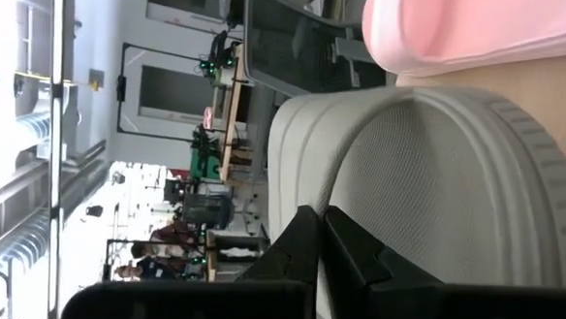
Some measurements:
The surface at (91, 73) appears at a camera distance of 384 cm.
The surface at (319, 250) appears at a camera distance of 8 cm.
The surface at (131, 130) appears at a camera distance of 393 cm.
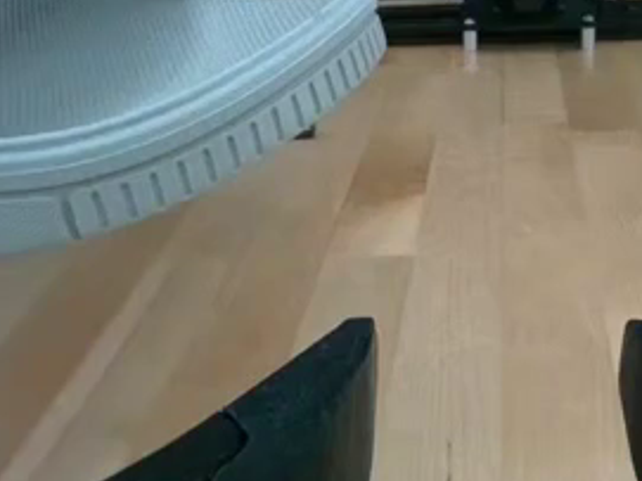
The surface at (541, 382) appears at a camera distance of 31 cm.
The surface at (403, 48) appears at a camera distance of 71 cm.
The surface at (517, 302) appears at a camera distance of 36 cm.
